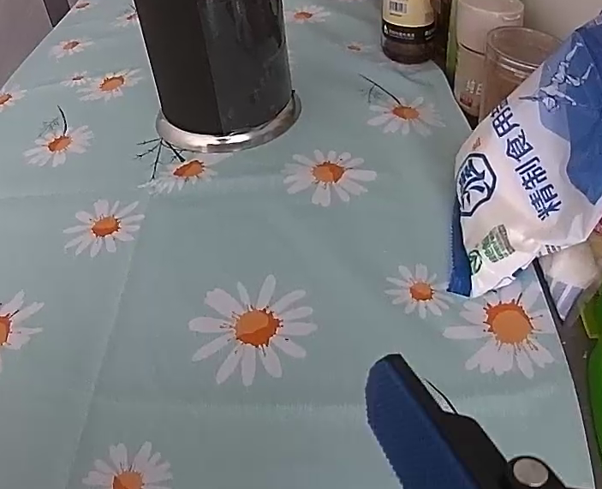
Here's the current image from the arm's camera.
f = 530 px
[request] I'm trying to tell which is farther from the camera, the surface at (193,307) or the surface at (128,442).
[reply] surface at (193,307)
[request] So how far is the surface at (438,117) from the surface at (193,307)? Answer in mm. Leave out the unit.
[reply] 249
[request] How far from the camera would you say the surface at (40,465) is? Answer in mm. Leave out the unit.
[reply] 213
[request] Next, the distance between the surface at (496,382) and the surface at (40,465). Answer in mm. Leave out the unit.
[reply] 223
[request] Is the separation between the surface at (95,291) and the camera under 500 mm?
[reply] yes
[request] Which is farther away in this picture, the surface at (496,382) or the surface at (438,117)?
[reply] surface at (438,117)
